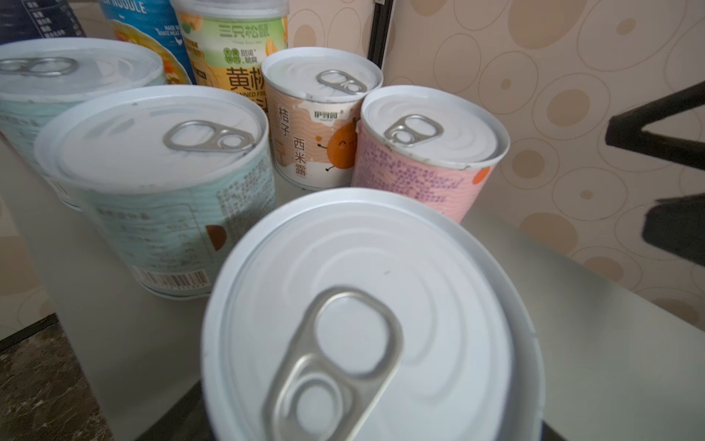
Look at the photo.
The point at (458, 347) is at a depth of 62 mm.
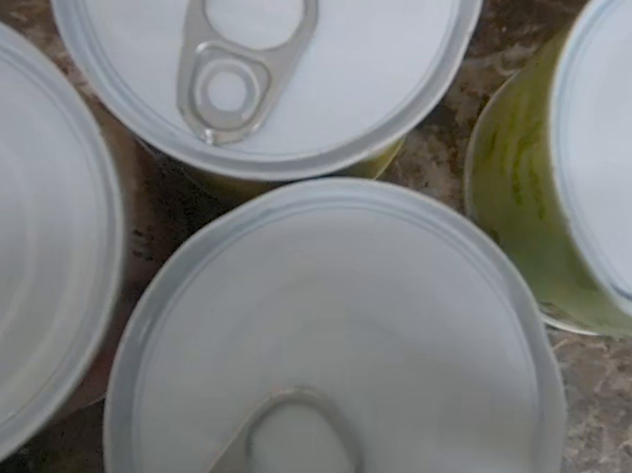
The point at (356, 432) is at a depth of 102 mm.
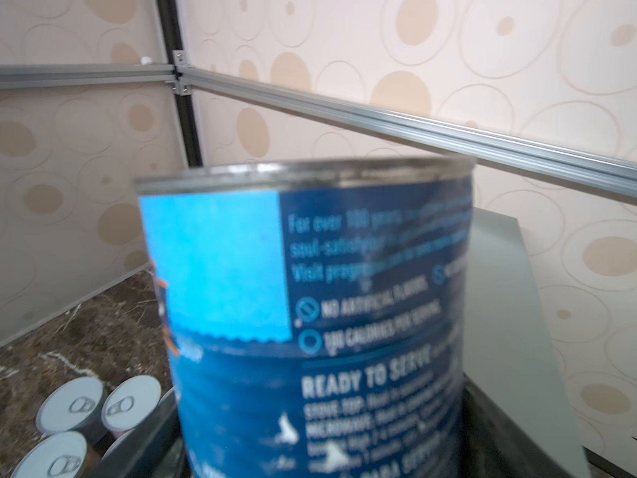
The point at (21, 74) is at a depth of 473 mm.
